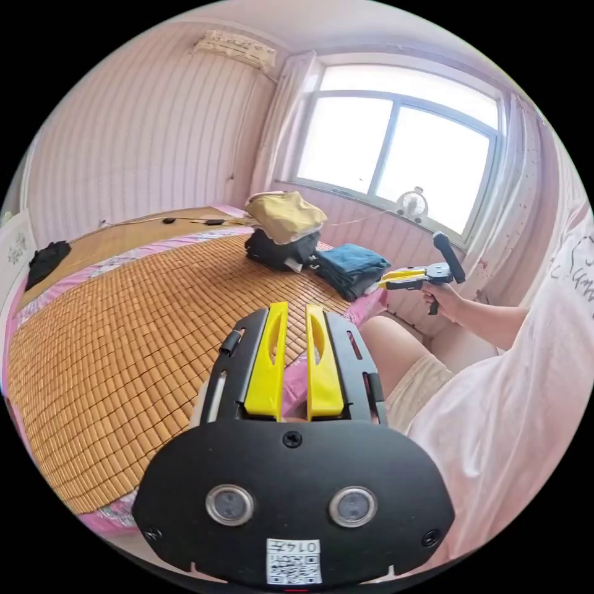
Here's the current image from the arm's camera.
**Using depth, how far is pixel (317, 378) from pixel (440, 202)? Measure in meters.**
Approximately 1.89 meters

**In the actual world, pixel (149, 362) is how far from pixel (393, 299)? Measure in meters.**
Approximately 1.93 meters

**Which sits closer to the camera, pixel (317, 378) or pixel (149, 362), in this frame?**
Pixel (317, 378)

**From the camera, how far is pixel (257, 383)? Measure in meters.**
Approximately 0.07 meters

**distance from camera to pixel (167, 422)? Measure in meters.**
Approximately 0.23 meters

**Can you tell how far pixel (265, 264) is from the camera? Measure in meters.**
Approximately 0.80 meters

